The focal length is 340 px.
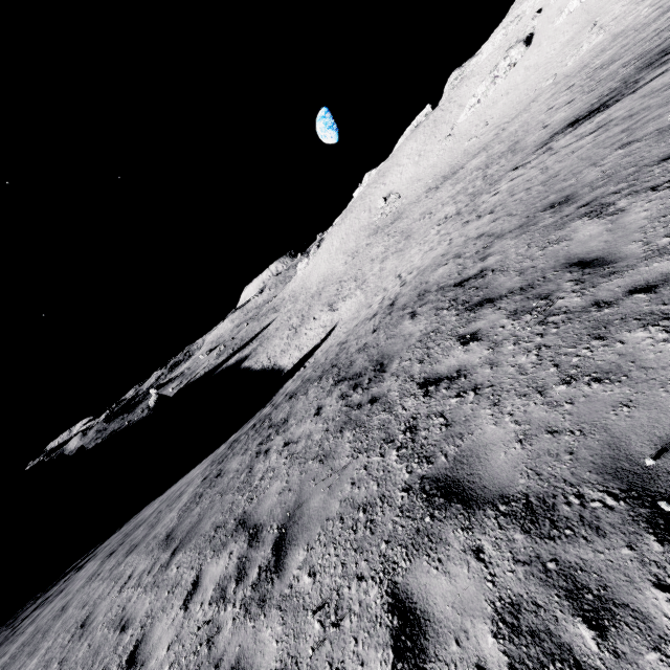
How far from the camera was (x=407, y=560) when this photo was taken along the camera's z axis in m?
2.91

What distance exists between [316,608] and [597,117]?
63.6 ft

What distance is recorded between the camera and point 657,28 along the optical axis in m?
21.6

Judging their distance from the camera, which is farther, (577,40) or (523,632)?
(577,40)

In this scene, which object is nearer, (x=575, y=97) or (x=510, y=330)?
(x=510, y=330)

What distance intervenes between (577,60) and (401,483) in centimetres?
4889

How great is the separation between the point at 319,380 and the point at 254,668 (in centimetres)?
843

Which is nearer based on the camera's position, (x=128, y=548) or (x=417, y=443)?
(x=417, y=443)

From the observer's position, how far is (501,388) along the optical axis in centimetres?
392

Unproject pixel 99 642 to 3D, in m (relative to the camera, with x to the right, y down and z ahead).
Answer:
(-4.22, 5.52, 6.02)

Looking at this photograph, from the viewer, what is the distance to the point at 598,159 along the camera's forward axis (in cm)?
875

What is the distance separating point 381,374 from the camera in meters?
7.16

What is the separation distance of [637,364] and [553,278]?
2668 mm

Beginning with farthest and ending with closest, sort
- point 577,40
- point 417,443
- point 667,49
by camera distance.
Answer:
point 577,40
point 667,49
point 417,443

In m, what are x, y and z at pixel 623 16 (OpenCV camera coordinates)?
(26.69, -29.50, 31.00)

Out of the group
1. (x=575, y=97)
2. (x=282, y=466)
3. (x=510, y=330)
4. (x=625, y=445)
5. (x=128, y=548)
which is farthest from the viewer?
(x=575, y=97)

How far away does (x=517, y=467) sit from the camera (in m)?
2.92

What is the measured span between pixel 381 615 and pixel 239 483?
20.7ft

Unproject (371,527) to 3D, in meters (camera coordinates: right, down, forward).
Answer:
(0.38, 2.04, 3.55)

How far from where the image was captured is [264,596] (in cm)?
385

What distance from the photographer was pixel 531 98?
128ft

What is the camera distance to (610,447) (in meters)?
2.52

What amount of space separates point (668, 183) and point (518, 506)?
5.73m
